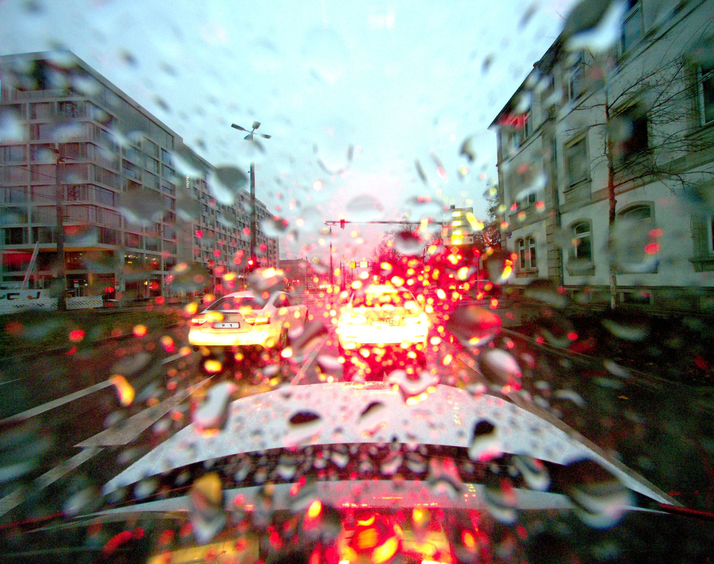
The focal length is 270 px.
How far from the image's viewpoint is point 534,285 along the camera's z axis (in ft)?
49.4

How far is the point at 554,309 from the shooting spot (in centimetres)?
1166

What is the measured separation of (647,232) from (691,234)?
1755 mm

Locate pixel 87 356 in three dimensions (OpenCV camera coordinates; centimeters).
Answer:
(-608, 165, 591)

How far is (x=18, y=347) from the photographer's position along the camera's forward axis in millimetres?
6294

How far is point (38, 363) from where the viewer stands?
5.62 m

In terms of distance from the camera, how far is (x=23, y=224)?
40223mm

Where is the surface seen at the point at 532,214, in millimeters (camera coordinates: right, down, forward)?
(9560, -3627, 14990)

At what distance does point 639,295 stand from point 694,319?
1.85 metres

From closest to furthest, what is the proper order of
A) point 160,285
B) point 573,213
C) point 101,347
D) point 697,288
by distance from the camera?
point 101,347
point 697,288
point 573,213
point 160,285

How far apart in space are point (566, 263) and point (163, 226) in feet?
214

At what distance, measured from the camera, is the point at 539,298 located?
14.6 m

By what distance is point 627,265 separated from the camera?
9.79m

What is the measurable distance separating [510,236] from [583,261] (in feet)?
18.7

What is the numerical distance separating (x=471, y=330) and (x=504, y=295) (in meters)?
8.49

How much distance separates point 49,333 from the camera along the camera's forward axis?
9.53 metres

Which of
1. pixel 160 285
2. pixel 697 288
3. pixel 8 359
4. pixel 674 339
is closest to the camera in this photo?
pixel 674 339

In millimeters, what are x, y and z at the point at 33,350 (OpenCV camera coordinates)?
(-7669, 1611, 6238)

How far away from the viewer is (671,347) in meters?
4.81

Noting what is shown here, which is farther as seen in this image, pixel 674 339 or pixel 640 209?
pixel 640 209

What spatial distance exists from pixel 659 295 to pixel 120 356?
15.4 m

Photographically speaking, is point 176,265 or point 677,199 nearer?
point 677,199

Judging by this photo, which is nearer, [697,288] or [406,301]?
[406,301]
